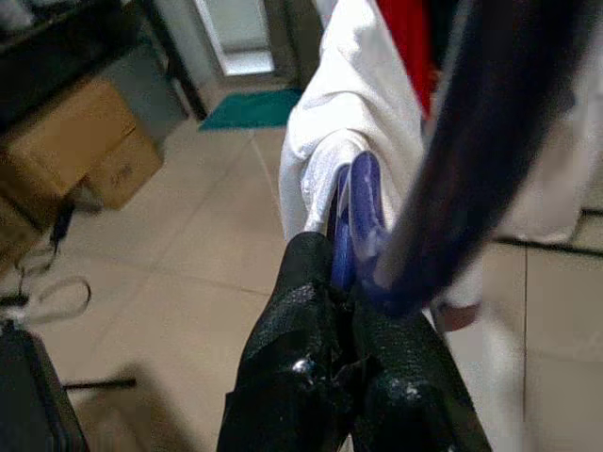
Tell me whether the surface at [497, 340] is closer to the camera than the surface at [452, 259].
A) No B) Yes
A) No
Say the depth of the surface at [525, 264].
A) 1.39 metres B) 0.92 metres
B) 0.92 metres
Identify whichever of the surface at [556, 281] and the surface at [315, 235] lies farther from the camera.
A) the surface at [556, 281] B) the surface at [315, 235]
A) the surface at [556, 281]
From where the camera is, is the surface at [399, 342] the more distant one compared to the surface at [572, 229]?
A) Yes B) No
B) No
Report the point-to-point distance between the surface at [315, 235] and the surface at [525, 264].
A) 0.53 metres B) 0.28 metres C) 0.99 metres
C) 0.99 metres
